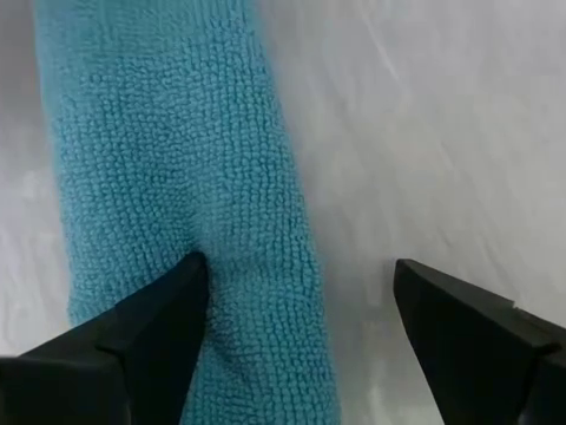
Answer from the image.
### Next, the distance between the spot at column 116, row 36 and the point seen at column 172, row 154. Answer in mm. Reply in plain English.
The 3D distance between the spot at column 116, row 36 and the point seen at column 172, row 154 comes to 39 millimeters.

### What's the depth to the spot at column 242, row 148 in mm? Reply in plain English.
From where the picture was taken, the spot at column 242, row 148 is about 110 millimeters away.

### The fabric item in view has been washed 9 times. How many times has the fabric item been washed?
It has been washed 9 times.

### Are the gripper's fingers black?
Yes, both of the gripper's fingers are black.

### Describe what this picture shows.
A folded blue-green terry cloth lies on a pale grey surface, with two black gripper fingers reaching in from the bottom corners.

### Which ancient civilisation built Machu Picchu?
The Inca

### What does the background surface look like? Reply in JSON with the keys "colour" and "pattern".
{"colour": "light grey", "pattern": "plain"}

